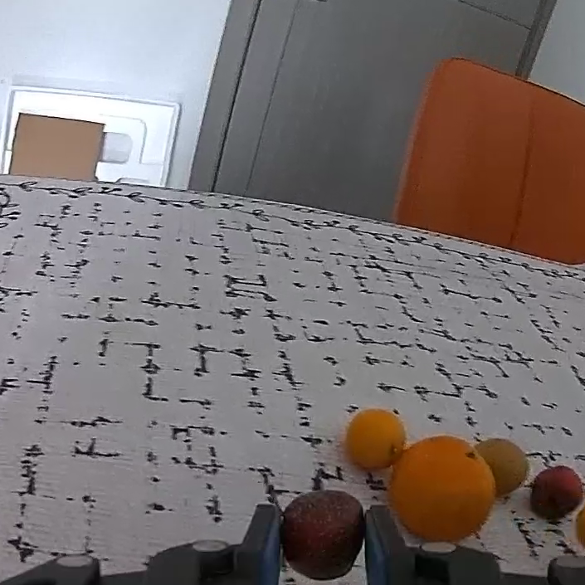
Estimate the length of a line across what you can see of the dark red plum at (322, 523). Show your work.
True size ~ 2.1 cm
Edge pixels: (322, 490), (322, 580)
Apparent size = 580 - 490 = 90 px
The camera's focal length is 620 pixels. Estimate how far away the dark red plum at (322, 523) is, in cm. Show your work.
Depth = focal length * true size / apparent size = 620 * 2.1 / 90 = 14.5 cm
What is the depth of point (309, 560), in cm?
13.7
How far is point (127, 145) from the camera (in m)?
1.522
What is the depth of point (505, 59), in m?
1.615
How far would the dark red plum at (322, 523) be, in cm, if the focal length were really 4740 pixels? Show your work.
Depth = focal length * true size / apparent size = 4740 * 2.1 / 90 = 110.6 cm
